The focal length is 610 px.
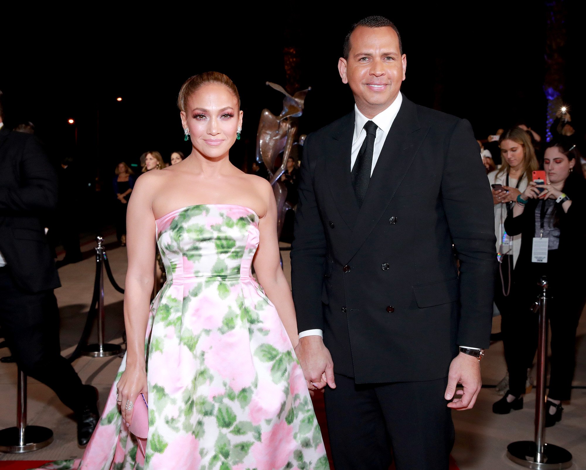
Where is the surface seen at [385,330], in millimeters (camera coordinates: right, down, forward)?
(305, 315, 2004)

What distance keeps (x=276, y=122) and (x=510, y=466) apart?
4.96 meters

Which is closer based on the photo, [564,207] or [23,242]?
[23,242]

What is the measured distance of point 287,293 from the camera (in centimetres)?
240

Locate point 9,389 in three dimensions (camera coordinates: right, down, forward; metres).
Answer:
(-2.16, 1.17, 4.62)

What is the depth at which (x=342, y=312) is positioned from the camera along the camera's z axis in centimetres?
209

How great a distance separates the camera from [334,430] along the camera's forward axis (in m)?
2.11

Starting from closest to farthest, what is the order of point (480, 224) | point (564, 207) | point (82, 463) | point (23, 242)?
1. point (480, 224)
2. point (82, 463)
3. point (23, 242)
4. point (564, 207)

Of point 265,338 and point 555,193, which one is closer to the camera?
point 265,338

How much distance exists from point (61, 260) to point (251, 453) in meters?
9.08

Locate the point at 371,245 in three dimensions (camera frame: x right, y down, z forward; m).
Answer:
(0.26, 0.03, 2.00)

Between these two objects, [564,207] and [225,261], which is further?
[564,207]

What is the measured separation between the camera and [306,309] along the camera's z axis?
2135 millimetres

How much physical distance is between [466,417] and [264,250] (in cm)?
247

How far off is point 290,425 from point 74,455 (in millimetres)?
1946

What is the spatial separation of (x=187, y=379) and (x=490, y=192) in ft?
3.80

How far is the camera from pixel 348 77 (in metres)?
2.08

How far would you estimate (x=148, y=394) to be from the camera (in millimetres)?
2014

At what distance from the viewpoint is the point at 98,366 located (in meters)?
5.21

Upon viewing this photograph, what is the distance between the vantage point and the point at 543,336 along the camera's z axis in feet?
11.6

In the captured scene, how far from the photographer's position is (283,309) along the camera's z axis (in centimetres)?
237

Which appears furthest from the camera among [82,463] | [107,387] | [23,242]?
[107,387]

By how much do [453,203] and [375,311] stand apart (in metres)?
0.43
